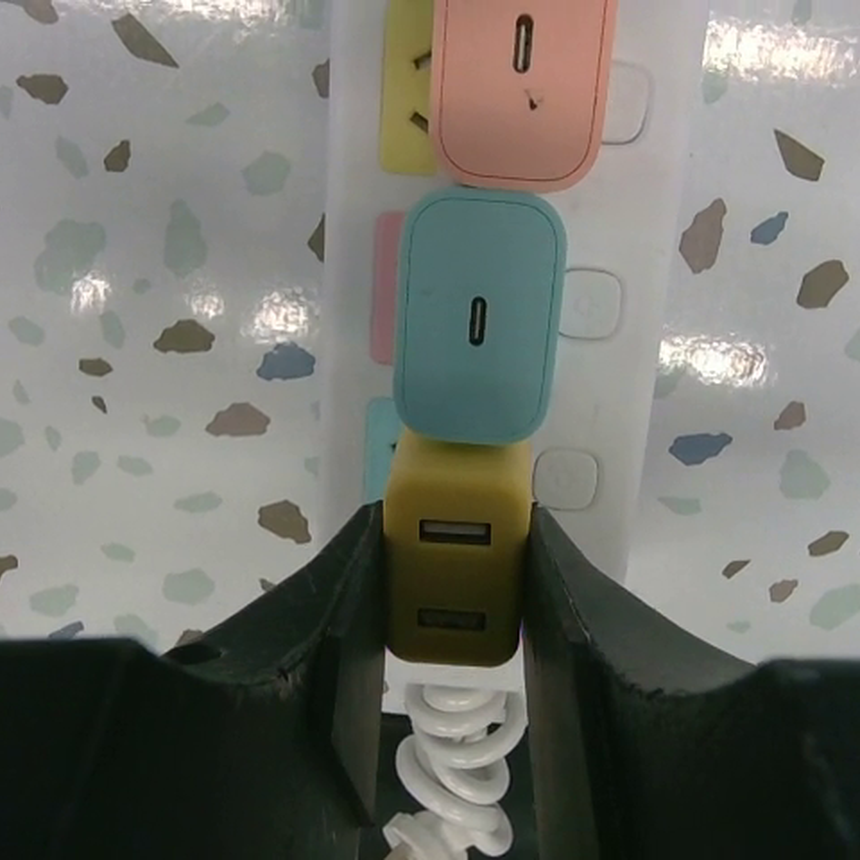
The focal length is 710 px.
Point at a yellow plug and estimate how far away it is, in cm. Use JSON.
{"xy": [457, 500], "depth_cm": 12.2}
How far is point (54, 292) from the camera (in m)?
0.213
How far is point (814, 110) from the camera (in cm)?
19.1
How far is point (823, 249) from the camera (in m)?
0.205
